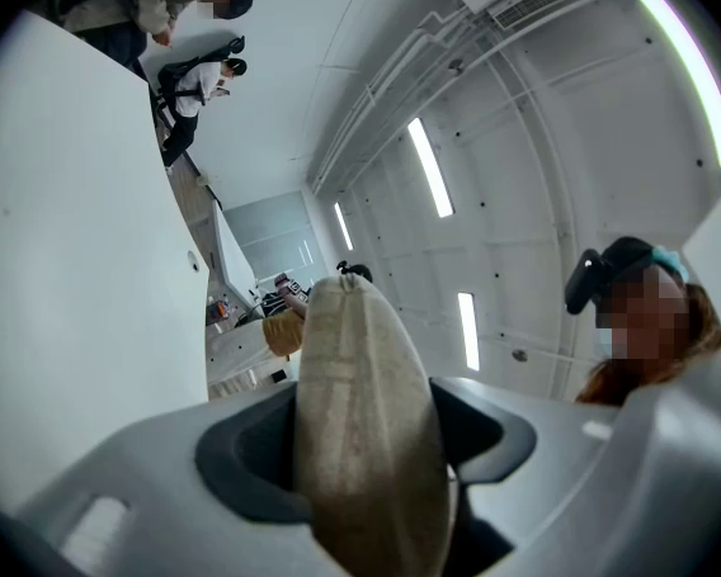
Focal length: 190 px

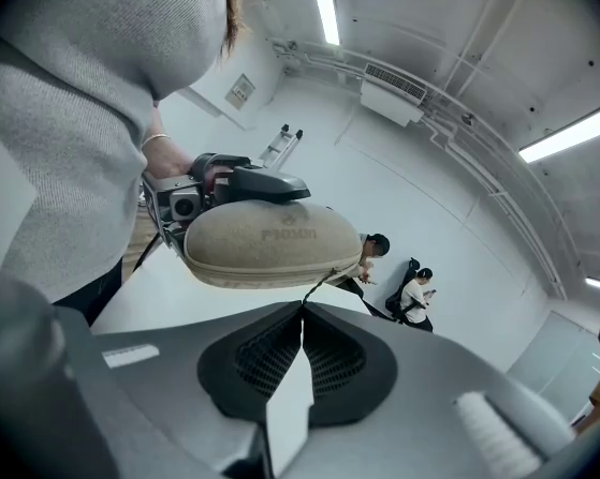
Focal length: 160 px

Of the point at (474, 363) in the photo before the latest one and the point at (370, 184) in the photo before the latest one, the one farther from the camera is the point at (370, 184) in the photo before the latest one.
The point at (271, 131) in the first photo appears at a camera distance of 7.8 feet.
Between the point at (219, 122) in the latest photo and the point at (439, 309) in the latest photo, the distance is 15.8 feet.
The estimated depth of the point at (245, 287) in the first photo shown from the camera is 3.4 feet.
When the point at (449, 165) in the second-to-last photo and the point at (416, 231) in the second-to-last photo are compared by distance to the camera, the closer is the point at (449, 165) in the second-to-last photo.
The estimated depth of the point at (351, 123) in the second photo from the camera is 7.2 feet.
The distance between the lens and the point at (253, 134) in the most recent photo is 8.9 feet.
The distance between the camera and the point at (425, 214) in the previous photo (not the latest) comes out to 10.2 feet.
